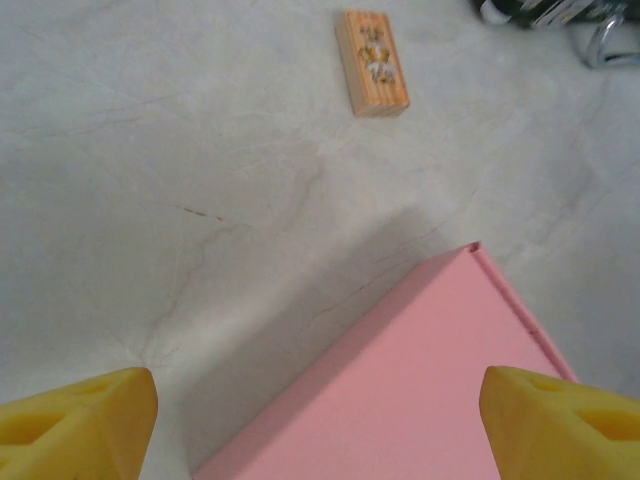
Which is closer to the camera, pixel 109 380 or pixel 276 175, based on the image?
pixel 109 380

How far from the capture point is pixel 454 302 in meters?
0.171

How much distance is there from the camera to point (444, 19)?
269 millimetres

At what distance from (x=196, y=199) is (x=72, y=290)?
0.063 metres

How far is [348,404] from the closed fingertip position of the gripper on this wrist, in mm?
59

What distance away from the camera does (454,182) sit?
23.8cm

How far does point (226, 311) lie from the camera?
175mm

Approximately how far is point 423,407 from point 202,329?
9.7cm

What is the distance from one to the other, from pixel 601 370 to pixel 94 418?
28.6cm

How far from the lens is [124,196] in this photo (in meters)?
0.171

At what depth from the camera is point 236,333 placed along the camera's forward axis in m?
0.174

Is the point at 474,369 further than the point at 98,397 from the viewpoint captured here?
Yes

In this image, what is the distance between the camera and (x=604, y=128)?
304mm

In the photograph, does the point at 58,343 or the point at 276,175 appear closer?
the point at 58,343

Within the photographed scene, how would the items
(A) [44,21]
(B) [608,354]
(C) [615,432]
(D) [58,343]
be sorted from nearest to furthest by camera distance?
(C) [615,432] < (D) [58,343] < (A) [44,21] < (B) [608,354]

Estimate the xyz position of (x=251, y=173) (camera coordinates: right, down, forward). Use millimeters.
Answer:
(-31, -33, 194)

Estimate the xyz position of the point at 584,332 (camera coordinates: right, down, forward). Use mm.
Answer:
(172, 58, 247)

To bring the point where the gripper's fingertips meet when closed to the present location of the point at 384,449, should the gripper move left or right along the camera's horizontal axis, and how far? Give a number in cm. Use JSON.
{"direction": "right", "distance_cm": 2.6}

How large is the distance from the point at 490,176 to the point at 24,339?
25.7cm

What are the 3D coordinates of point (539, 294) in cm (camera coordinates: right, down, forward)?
(13.9, 3.3, 24.1)

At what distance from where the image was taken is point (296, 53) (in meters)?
0.220

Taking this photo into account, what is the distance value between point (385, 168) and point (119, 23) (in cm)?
15.3

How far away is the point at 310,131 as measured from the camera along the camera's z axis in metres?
0.211

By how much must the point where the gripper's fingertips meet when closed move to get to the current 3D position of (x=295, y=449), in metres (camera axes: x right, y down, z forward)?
(-0.007, 0.036, 0.042)

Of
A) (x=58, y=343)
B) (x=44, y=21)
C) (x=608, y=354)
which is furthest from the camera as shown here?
(x=608, y=354)

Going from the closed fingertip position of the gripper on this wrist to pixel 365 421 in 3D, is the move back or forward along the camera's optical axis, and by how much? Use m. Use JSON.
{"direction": "forward", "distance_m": 0.053}

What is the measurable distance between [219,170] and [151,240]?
0.150 ft
